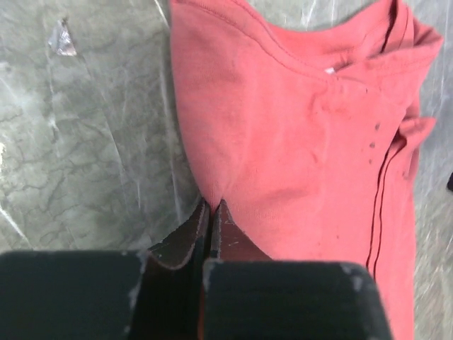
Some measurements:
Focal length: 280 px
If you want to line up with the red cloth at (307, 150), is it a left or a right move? right
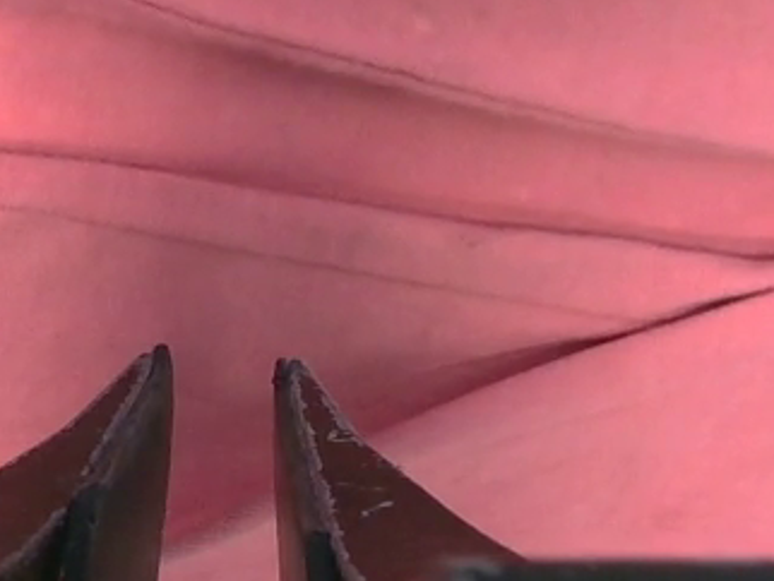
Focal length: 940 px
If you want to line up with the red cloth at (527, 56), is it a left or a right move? right
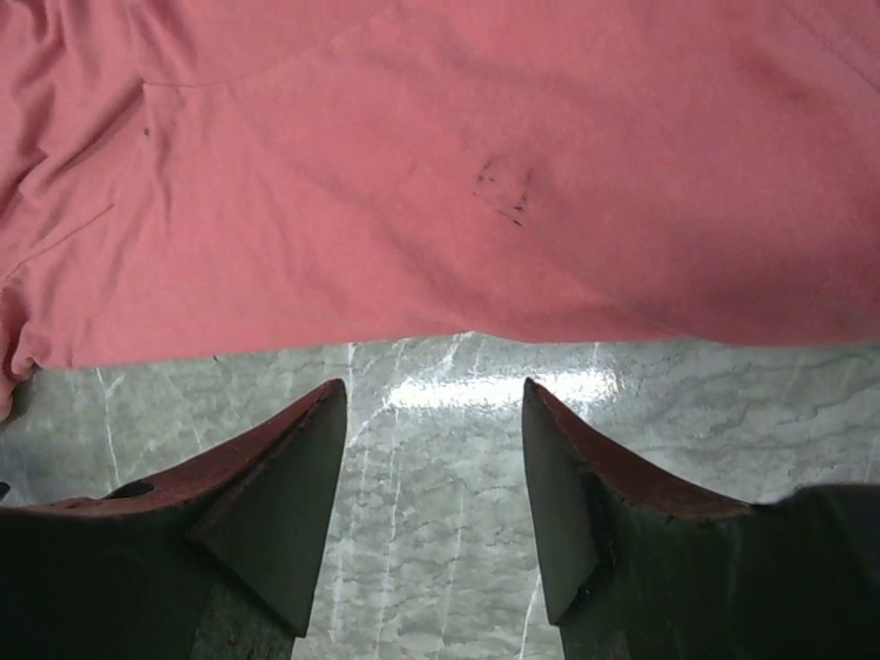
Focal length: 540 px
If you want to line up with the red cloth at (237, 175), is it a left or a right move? left
